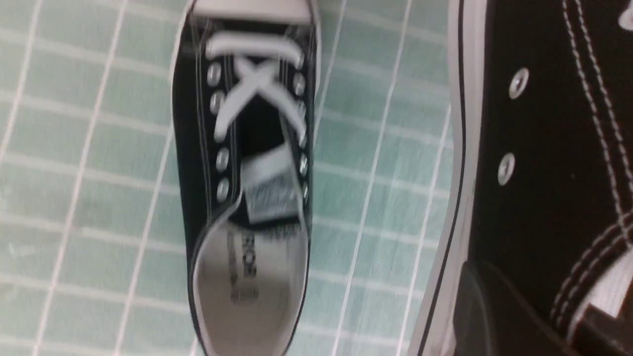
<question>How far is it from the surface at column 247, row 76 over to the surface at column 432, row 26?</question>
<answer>Approx. 6.5 inches</answer>
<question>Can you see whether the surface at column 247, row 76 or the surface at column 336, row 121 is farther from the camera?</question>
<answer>The surface at column 336, row 121</answer>
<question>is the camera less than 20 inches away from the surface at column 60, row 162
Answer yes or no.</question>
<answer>Yes</answer>
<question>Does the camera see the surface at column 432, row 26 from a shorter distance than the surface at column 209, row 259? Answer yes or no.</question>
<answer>No</answer>
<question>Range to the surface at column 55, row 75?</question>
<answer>Approx. 11.5 inches</answer>
